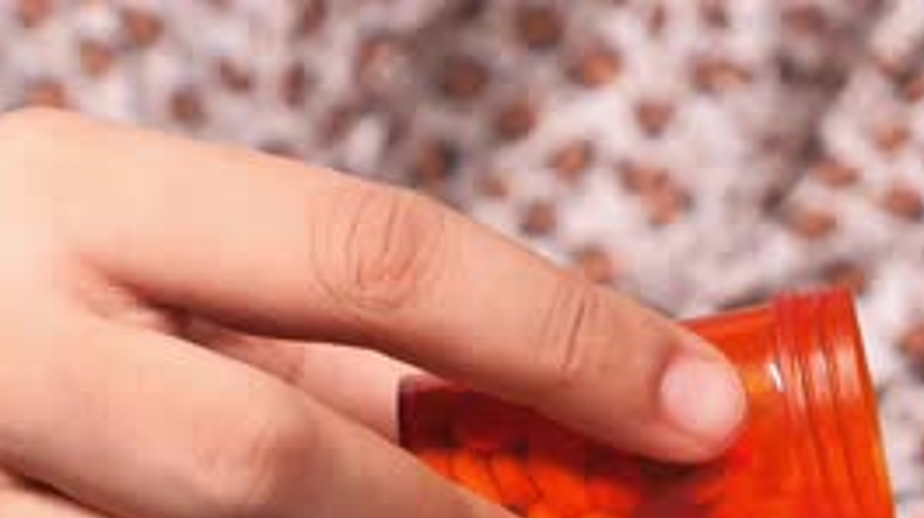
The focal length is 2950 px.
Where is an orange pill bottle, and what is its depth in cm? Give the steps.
Pixel: (705, 505)
Edge pixels: (435, 470), (883, 446)
Apparent size = sqrt((883 - 435)**2 + (470 - 446)**2) = 449 px
Actual size ~ 5.2 cm
Distance from the camera = focal length * actual size / apparent size = 2950 * 5.2 / 449 = 34.2 cm
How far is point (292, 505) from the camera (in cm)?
32.8
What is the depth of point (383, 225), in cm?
33.0
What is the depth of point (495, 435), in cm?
35.0
